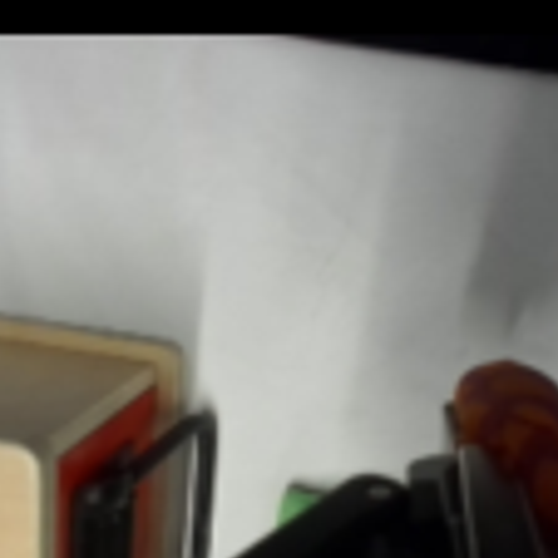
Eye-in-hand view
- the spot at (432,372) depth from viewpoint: 24.0 cm.
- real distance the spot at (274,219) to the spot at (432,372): 9.0 cm.
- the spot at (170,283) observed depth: 26.0 cm.
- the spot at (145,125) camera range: 25.5 cm.
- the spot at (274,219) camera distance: 24.8 cm.
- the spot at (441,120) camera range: 22.9 cm.
